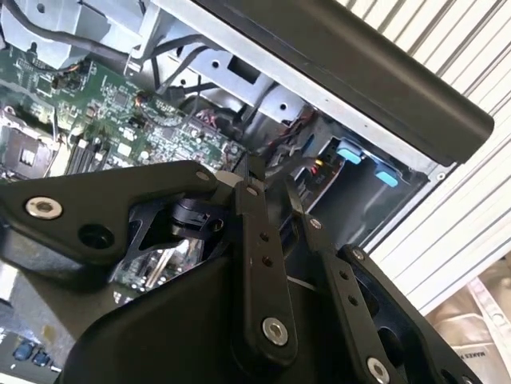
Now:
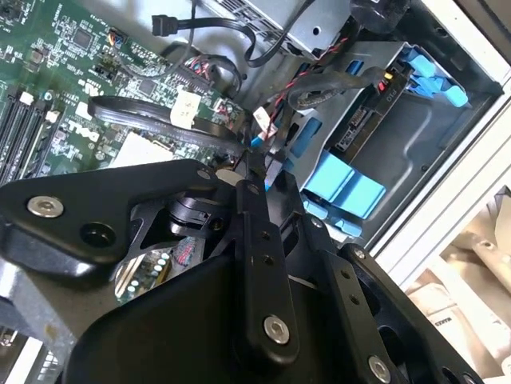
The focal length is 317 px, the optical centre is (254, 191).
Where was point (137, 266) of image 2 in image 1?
[165, 265]
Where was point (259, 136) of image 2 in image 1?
hidden
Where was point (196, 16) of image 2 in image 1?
[202, 82]
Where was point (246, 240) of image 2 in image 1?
on the gripper
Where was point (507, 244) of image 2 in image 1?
out of view
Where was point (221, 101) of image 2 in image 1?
[226, 144]
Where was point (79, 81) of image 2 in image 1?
[119, 128]
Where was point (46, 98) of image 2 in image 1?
[97, 142]
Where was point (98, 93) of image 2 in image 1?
[133, 137]
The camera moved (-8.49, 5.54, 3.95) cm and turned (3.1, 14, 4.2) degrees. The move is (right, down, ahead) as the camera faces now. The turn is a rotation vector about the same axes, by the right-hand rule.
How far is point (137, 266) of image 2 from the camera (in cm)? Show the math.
Match in image 1: (165, 265)
Lens distortion: small
With the camera's turn undone = (165, 265) rotated by (-3.1, -14, -4.2) degrees = (78, 303)
Disparity in x = 78 - 137 = -59 px
Pixels from centre = 78 - 254 = -176 px
Depth = (focal length * move right - pixels from centre * move ahead) / disparity = (317 * (-8.49) - (-176) * 3.95) / (-59) = (-2691.33 - (-695.2)) / (-59) = -1996.13 / (-59) = 33.8 cm
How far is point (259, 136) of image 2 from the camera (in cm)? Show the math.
Match in image 1: hidden, so can't triangulate
Estimated depth ≈ 26.2 cm
